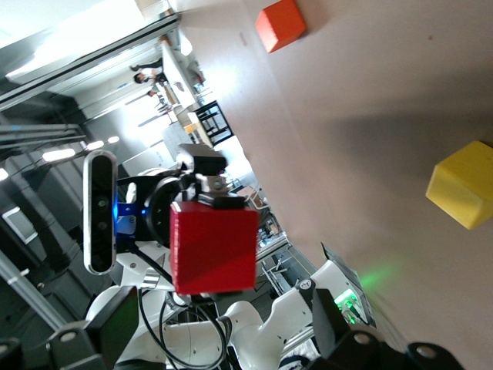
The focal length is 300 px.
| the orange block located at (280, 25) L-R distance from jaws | right by 0.058 metres |
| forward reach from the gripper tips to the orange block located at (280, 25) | 0.285 metres |
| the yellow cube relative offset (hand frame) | right by 0.191 metres, up by 0.051 metres, forward by 0.090 metres |
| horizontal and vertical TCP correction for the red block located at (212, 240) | left by 0.014 metres, up by 0.016 metres |
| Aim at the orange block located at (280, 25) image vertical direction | up |
